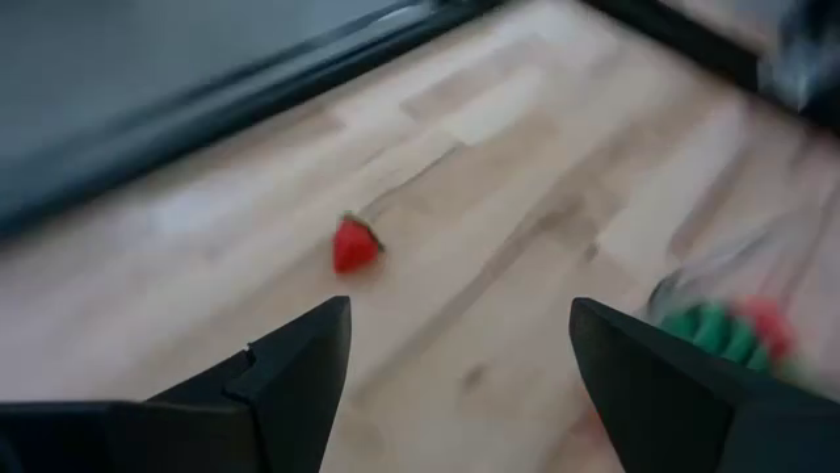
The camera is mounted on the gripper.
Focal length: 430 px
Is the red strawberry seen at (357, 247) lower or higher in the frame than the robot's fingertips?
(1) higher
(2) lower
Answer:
(1) higher
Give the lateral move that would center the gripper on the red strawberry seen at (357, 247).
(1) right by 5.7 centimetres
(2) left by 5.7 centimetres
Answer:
(2) left by 5.7 centimetres
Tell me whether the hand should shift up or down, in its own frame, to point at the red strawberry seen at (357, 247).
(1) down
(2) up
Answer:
(1) down
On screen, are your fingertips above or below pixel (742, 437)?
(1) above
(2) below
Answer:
(1) above
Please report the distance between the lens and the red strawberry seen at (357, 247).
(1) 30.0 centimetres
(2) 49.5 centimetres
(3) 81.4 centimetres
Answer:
(1) 30.0 centimetres
